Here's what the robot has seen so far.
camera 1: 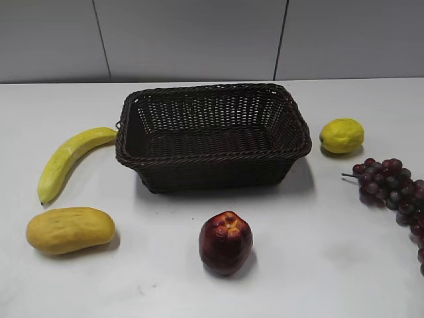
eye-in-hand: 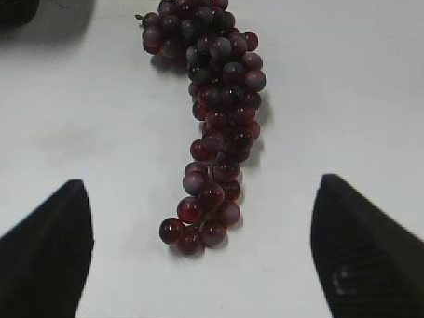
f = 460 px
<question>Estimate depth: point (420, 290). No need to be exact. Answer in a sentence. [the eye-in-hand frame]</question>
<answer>The camera depth at point (420, 290) is 73 mm.</answer>
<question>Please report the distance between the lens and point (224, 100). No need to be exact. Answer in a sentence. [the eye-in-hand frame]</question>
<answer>The distance from the camera to point (224, 100) is 367 mm.</answer>
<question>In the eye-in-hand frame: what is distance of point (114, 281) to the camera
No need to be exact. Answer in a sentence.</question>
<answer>Looking through the camera, point (114, 281) is about 348 mm away.</answer>
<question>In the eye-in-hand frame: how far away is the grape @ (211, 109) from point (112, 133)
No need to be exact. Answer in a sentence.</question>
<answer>distance from point (112, 133) to the grape @ (211, 109) is roughly 98 mm</answer>
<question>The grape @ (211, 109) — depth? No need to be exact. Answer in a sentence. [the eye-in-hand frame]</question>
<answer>The picture puts the grape @ (211, 109) at a depth of 375 mm.</answer>
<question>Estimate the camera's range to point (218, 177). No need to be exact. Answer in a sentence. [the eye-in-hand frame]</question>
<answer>The distance between the camera and point (218, 177) comes out to 354 mm.</answer>
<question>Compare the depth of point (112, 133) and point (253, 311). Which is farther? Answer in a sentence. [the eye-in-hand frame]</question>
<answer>Of point (112, 133) and point (253, 311), the camera is farther from point (112, 133).</answer>
